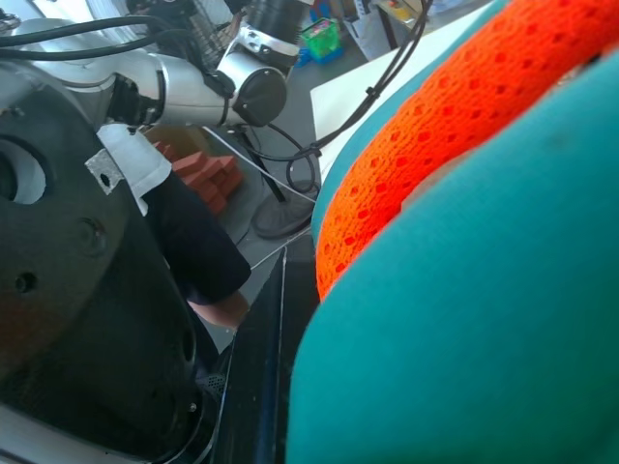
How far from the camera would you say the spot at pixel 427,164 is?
The distance from the camera to the spot at pixel 427,164 is 2.4 inches.

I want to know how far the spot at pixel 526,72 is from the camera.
The spot at pixel 526,72 lies at roughly 2.4 inches from the camera.

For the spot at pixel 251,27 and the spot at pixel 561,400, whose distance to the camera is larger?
Of the spot at pixel 251,27 and the spot at pixel 561,400, the more distant from the viewpoint is the spot at pixel 251,27.

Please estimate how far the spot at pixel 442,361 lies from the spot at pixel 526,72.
Straight-line distance, the spot at pixel 442,361 to the spot at pixel 526,72: 1.9 inches.

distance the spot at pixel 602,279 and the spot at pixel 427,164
A straight line from the spot at pixel 602,279 to the spot at pixel 427,164 would be 1.1 inches long.

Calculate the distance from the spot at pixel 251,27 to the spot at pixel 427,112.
The Euclidean distance from the spot at pixel 251,27 to the spot at pixel 427,112 measures 14.8 inches.

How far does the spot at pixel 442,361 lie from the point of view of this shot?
Seen from the camera, the spot at pixel 442,361 lies at a depth of 2.0 inches.

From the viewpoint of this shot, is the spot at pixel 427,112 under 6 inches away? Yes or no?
yes

